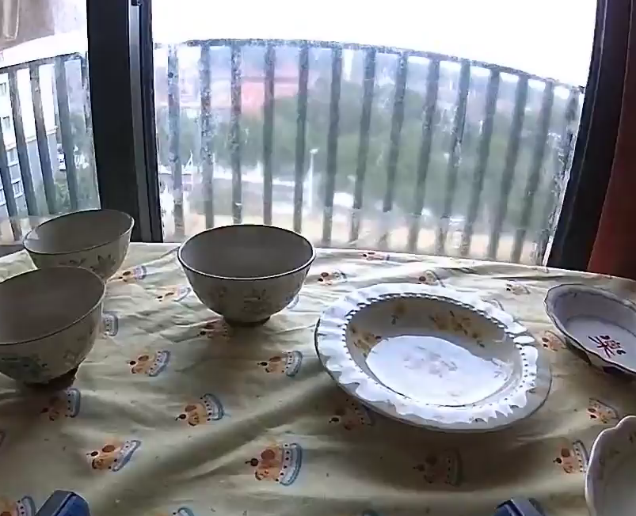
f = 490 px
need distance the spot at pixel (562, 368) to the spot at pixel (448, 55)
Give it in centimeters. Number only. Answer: 51.5
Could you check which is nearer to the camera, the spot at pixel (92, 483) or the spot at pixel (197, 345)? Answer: spot at pixel (92, 483)
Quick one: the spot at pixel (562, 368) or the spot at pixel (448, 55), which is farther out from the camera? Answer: spot at pixel (448, 55)
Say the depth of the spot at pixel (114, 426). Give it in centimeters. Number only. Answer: 32.5
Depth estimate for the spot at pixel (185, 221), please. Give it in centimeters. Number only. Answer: 83.5
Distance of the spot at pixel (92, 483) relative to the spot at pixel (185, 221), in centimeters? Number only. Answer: 61.0
